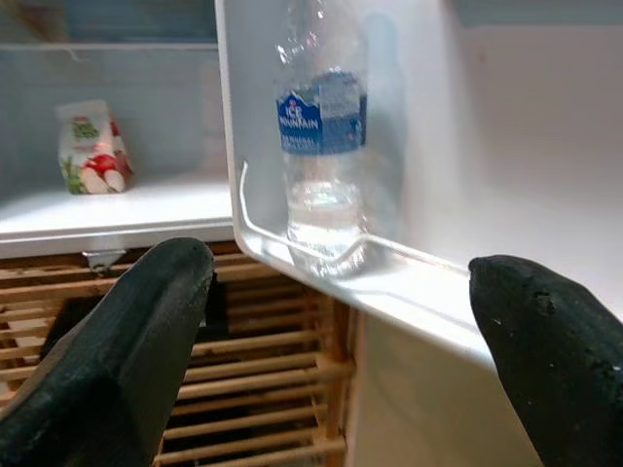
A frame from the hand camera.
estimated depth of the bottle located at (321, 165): 25.9 cm.
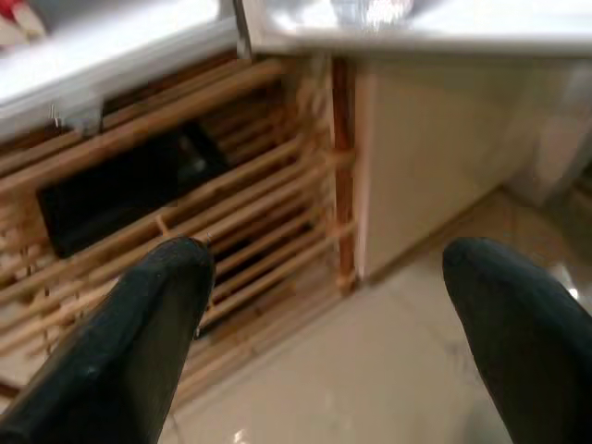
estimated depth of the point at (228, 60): 41.2 cm.
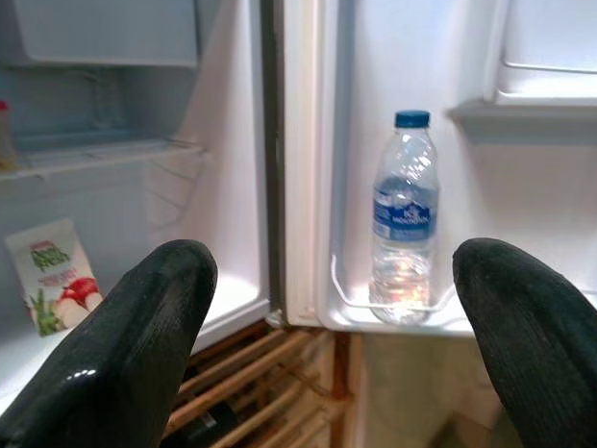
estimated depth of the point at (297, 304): 49.1 cm.
